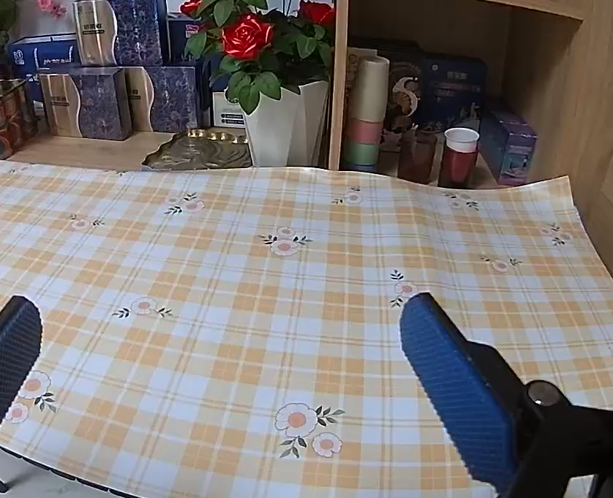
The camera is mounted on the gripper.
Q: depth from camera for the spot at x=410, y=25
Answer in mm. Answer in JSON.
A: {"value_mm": 906}
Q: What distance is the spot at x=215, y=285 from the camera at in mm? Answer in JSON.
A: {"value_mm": 549}
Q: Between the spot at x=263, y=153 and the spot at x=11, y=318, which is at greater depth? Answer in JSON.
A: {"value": "spot at x=263, y=153"}
